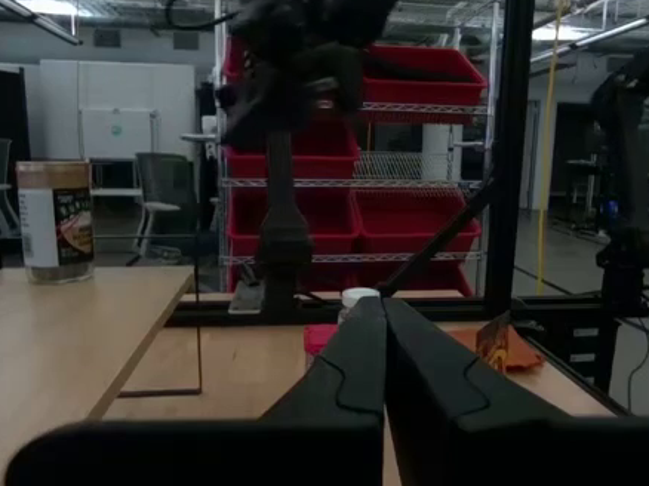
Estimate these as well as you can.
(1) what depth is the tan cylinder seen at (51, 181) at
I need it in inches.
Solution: The depth is 16.4 inches.
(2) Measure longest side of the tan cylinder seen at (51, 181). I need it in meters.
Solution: Looks like 0.107 meters.
